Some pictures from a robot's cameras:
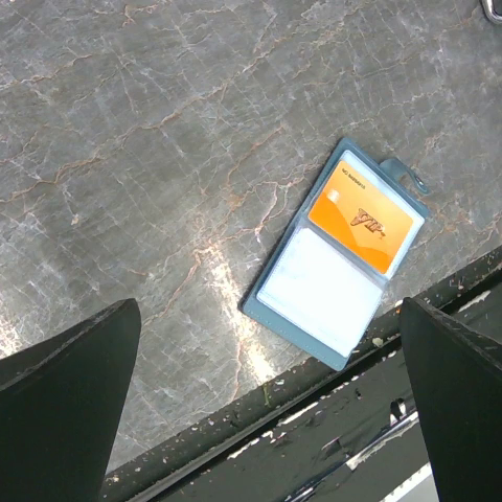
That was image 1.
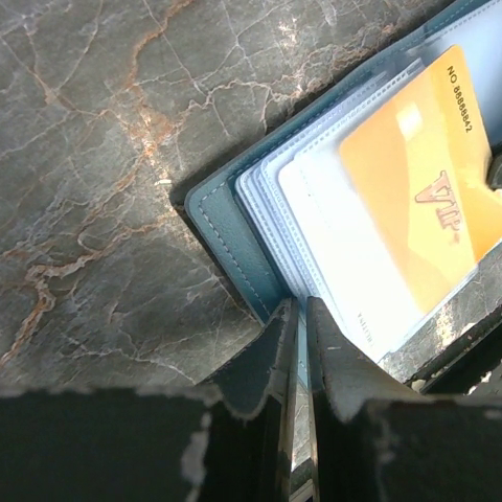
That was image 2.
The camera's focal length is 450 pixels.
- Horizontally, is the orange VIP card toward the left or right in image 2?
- Right.
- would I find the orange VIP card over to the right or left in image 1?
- Right.
